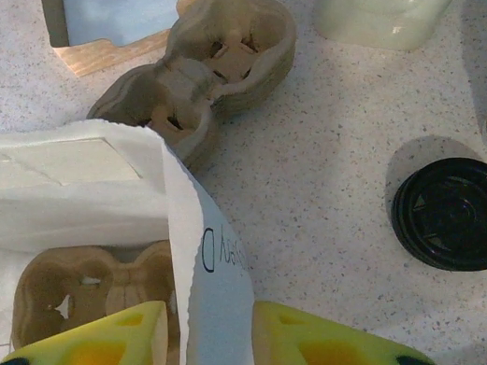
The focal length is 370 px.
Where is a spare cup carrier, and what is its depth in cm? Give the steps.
Location: (202, 77)
Edge pixels: (167, 44), (240, 111)
Apparent size = sqrt((240 - 167)**2 + (111 - 44)**2) = 99 px
True size ~ 9.1 cm
Distance from the camera = focal length * true size / apparent size = 370 * 9.1 / 99 = 34.0 cm
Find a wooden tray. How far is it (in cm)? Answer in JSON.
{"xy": [118, 3], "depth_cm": 45.9}
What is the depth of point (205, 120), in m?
0.306
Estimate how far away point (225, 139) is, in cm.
38.6
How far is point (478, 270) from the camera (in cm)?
27.7
